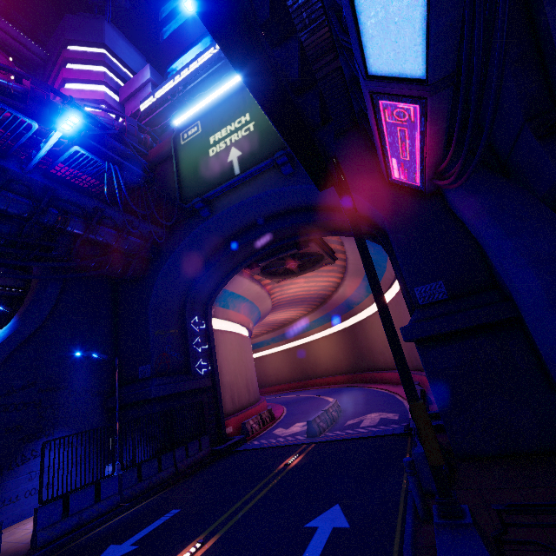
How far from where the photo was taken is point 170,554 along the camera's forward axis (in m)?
6.73

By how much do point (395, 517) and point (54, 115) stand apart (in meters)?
20.3

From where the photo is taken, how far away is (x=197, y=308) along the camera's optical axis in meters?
19.3

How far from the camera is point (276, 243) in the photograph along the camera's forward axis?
60.4ft

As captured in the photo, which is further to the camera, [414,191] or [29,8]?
[29,8]

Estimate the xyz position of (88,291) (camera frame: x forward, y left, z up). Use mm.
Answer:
(16156, 11032, -783)

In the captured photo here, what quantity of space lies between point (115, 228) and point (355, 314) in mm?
29400

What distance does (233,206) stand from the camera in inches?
575

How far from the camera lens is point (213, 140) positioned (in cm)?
1530

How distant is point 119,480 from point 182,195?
524 inches

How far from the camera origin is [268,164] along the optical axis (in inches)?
524

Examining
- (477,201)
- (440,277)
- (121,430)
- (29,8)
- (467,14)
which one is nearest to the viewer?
(467,14)

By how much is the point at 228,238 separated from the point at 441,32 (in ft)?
45.8

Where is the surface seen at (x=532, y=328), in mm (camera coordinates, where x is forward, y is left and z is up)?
(6496, -5958, -1188)

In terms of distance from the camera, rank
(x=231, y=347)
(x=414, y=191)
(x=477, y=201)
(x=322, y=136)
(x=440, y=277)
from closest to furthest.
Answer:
1. (x=322, y=136)
2. (x=477, y=201)
3. (x=440, y=277)
4. (x=414, y=191)
5. (x=231, y=347)

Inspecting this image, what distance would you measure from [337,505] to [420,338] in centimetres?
529

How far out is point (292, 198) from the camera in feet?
47.1

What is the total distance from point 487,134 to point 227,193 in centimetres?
1213

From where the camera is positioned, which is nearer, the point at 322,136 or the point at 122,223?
the point at 322,136

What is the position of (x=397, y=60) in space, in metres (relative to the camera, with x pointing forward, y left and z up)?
(5.78, -2.48, 4.53)

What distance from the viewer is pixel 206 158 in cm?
1526

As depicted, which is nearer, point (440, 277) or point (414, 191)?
point (440, 277)

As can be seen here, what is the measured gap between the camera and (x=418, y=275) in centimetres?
991
